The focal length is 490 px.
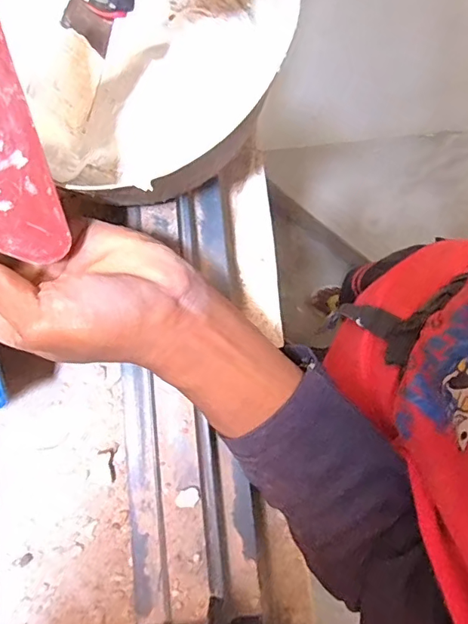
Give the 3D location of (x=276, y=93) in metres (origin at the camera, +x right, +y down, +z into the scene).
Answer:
(0.090, -0.459, 0.982)

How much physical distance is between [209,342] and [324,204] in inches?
40.71

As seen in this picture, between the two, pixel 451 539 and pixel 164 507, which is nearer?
pixel 451 539

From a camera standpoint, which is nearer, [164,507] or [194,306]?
[194,306]

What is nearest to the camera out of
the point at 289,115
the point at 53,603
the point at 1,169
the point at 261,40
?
the point at 1,169

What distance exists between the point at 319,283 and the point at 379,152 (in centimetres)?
37.5

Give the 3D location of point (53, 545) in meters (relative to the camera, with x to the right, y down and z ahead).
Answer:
(-0.116, 0.149, 0.338)

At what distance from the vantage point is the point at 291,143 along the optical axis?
3.910 ft

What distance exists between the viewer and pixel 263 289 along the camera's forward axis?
1.138ft

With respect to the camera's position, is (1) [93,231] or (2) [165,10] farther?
(2) [165,10]

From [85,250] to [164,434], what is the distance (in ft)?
0.406

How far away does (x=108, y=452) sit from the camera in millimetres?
337

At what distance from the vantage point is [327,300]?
4.311 feet

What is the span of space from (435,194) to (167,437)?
1.118 meters

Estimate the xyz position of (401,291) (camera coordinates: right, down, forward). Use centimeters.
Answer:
(17.0, -2.2, 48.7)

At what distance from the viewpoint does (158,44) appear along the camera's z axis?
0.947 feet

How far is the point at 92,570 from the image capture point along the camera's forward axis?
33.5 cm

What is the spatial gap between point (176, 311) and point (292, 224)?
3.648 ft

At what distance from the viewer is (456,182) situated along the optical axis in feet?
3.914

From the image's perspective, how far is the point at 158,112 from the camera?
0.944ft

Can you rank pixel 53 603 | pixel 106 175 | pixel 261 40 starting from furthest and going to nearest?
pixel 53 603
pixel 106 175
pixel 261 40

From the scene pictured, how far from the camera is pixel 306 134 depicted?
1166 mm

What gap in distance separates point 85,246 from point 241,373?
10.0 cm
